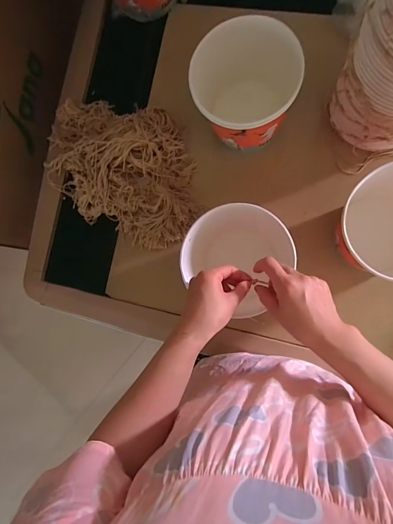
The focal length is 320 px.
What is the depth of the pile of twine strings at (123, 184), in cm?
59.9
